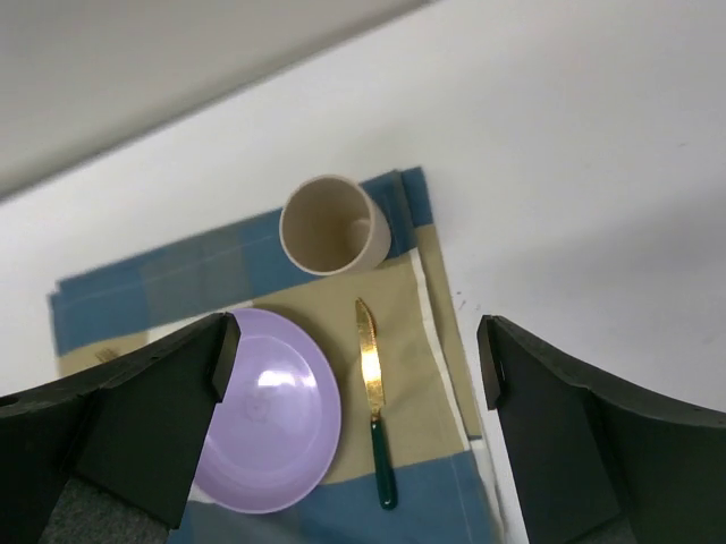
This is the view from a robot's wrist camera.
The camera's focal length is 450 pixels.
**For this image, determine the depth of the knife near (372,394). Answer in a sentence.**
The knife near (372,394) lies at roughly 42.3 centimeters from the camera.

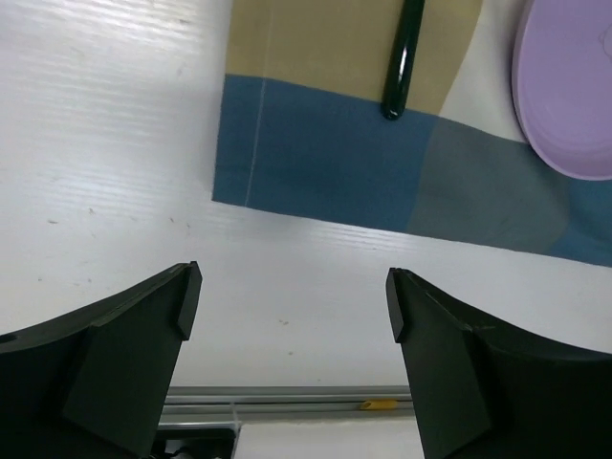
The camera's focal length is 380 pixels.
**For this image, determine the depth of the spot at pixel (277,63). Answer in a sentence.**
The spot at pixel (277,63) lies at roughly 22.3 centimeters from the camera.

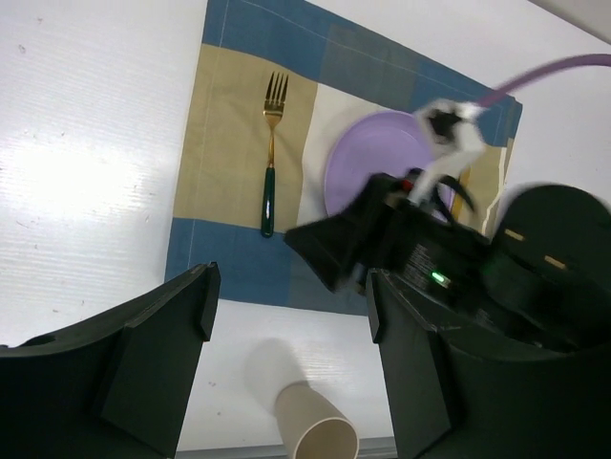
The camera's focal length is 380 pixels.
**For this image, determine the depth of the green-handled gold fork near (272,158). Answer in a sentence.**
The green-handled gold fork near (272,158) lies at roughly 44.8 centimeters from the camera.

